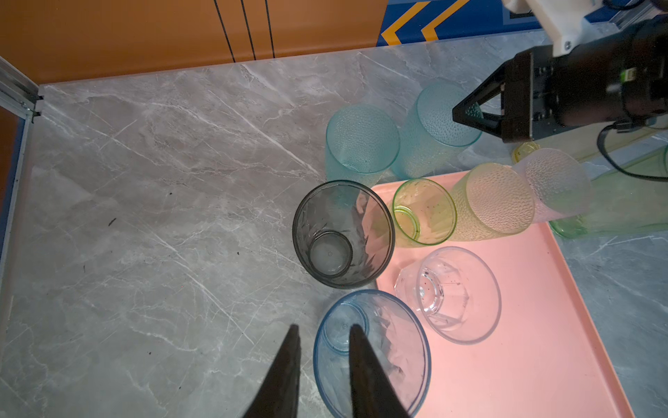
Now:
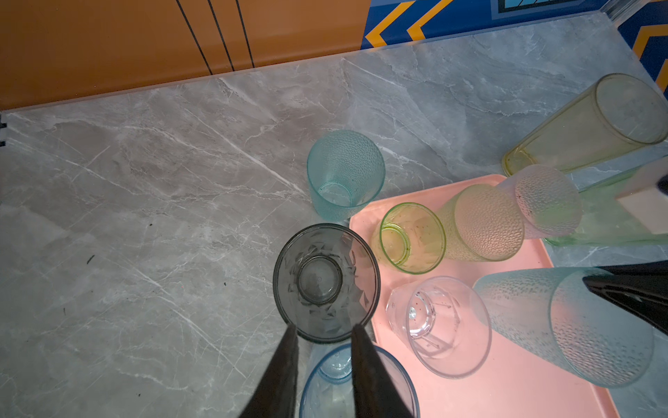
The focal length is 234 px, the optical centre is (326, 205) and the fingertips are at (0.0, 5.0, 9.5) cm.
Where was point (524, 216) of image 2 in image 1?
[535, 194]
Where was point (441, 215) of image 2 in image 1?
[452, 192]
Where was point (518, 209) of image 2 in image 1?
[528, 187]
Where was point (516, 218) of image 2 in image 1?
[526, 193]
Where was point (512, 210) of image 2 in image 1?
[523, 188]
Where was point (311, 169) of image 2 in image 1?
[329, 138]
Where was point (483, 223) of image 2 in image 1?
[493, 194]
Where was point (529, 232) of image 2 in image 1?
[538, 212]
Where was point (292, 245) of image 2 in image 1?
[307, 207]
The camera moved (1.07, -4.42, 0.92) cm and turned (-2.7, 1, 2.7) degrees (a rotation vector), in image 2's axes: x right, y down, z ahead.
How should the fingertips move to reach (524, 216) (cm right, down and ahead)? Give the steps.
Match in image 1: (535, 194)
Lens distortion: small
With the camera's turn undone = (535, 194) rotated by (2.7, -1, -2.7) degrees = (528, 174)
Parallax in y = 174 - 216 = -42 px
Pixels from centre = 174 - 205 = -31 px
Depth = (focal length × move down - pixels from centre × move ahead) / parallax = (234 × (-4.42) - (-31) × 0.92) / (-42) = (-1034.28 - (-28.52)) / (-42) = -1005.76 / (-42) = 23.9 cm
Right of the camera = (x - centre x) × depth / focal length = (524 - 326) × 23.9 / 234 = 20.2 cm
Down from the camera = (y - centre y) × depth / focal length = (216 - 205) × 23.9 / 234 = 1.1 cm
Offset = (right, down, depth) - fingertips = (20.2, 1.1, 23.9) - (0.0, 5.0, 9.5) = (20.2, -3.9, 14.4) cm
Is that point where the fingertips would close? no
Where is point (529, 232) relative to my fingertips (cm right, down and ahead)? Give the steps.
Match in image 1: (538, 212)
Lens distortion: small
With the camera's turn undone = (538, 212) rotated by (2.7, -1, -2.7) degrees = (531, 191)
Parallax in y = 191 - 232 = -41 px
Pixels from centre = 191 - 205 = -14 px
Depth = (focal length × move down - pixels from centre × move ahead) / parallax = (234 × (-4.42) - (-14) × 0.92) / (-41) = (-1034.28 - (-12.88)) / (-41) = -1021.4 / (-41) = 24.9 cm
Right of the camera ≈ 21.6 cm
Down from the camera ≈ 2.7 cm
Offset = (right, down, depth) - fingertips = (21.6, 2.7, 24.9) - (0.0, 5.0, 9.5) = (21.6, -2.3, 15.4) cm
Is that point where the fingertips would close? no
